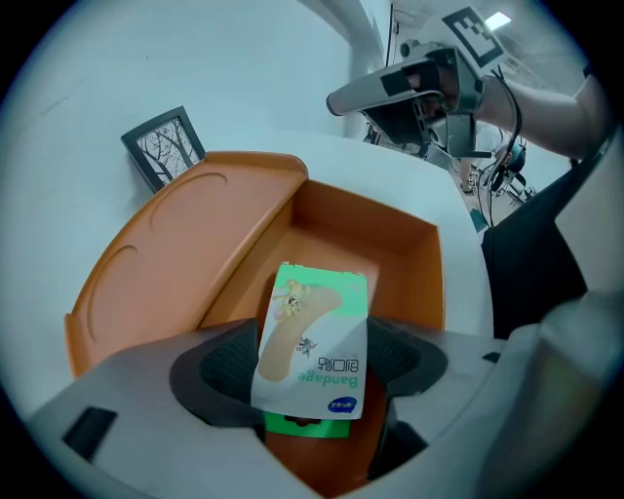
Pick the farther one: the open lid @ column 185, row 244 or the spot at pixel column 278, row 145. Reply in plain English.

Of the open lid @ column 185, row 244 and the spot at pixel column 278, row 145, the one with the larger depth is the spot at pixel column 278, row 145.

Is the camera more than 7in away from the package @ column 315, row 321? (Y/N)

N

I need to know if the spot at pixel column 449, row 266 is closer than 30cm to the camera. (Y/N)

Y

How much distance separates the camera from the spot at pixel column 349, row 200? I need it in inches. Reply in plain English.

In camera coordinates, the spot at pixel column 349, row 200 has a depth of 5.4in.

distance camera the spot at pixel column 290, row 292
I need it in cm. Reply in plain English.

In this image, the depth of the spot at pixel column 290, row 292 is roughly 9.7cm.

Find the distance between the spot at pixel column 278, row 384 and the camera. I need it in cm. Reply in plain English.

From the lens, the spot at pixel column 278, row 384 is about 6.6cm away.

